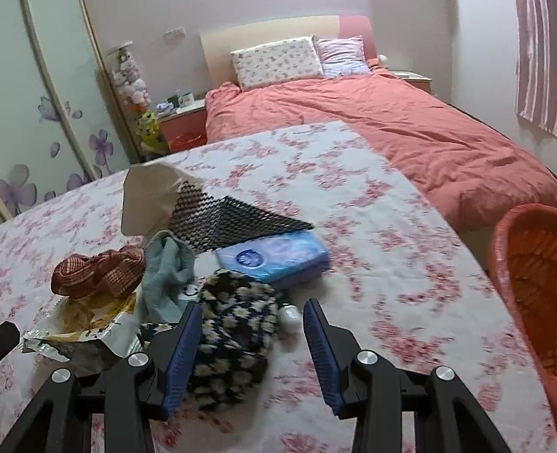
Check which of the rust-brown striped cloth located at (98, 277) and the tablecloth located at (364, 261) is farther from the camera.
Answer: The tablecloth, I'd say.
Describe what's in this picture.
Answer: Dark gripper fingers reach toward a pile of crumpled cloths and a blue pack on a floral-patterned surface, with a bed and curtains behind.
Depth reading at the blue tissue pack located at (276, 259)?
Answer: 18.3 centimetres, roughly.
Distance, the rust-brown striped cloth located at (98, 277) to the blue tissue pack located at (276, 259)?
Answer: The distance is about 13.3 centimetres.
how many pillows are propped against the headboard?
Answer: Two pillows
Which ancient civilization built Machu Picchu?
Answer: Machu Picchu was built by the Inca in the 15th century.
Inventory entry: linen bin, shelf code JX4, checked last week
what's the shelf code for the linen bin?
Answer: JX4
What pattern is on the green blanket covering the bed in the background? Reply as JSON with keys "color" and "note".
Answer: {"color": "coral pink", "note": "The blanket on the bed is coral pink, not green, and looks mostly plain."}
